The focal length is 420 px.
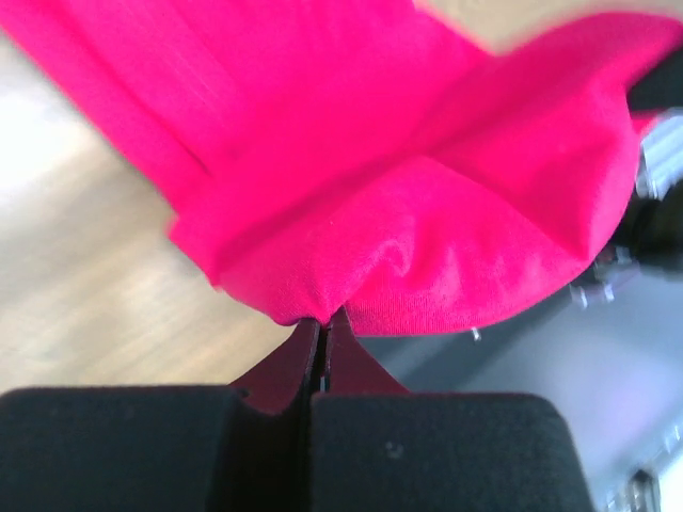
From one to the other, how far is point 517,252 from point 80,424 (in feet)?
0.484

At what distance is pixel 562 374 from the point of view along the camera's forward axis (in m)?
0.503

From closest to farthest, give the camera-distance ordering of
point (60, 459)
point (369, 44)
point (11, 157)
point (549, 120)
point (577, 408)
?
point (60, 459), point (549, 120), point (11, 157), point (369, 44), point (577, 408)

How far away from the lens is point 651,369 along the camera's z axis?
0.601 meters

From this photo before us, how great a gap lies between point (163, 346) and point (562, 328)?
426mm

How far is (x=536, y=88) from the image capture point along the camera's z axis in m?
0.175

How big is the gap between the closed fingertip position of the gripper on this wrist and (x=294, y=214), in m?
0.117

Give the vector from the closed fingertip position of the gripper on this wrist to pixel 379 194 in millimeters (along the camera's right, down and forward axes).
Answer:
(20, -45, 14)

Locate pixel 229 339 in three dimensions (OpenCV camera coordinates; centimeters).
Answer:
(-8.3, 5.7, 30.3)

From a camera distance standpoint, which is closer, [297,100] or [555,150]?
[555,150]

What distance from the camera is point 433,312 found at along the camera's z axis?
14.7 centimetres

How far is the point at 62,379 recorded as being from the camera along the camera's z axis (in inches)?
10.20

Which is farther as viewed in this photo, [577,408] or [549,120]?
[577,408]

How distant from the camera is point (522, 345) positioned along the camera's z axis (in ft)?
1.486

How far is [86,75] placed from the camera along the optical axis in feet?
0.747

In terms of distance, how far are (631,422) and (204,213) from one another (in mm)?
675

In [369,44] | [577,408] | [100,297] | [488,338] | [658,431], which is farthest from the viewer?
[658,431]

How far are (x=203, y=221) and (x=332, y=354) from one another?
19.2cm

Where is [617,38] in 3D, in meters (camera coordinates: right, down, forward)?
(0.102, -0.083, 0.154)

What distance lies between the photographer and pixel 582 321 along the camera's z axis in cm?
49.6

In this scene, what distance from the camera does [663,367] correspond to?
615 mm

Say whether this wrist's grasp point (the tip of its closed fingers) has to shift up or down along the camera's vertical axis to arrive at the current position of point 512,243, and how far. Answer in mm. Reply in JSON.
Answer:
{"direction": "up", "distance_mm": 25}

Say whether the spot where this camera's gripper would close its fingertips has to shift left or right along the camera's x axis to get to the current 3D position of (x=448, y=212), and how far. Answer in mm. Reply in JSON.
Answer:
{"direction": "right", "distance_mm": 47}

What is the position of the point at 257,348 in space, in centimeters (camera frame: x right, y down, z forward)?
(-6.5, 6.6, 31.5)

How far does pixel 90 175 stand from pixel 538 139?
23.8 centimetres

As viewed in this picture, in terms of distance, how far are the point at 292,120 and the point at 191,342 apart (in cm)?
16.8
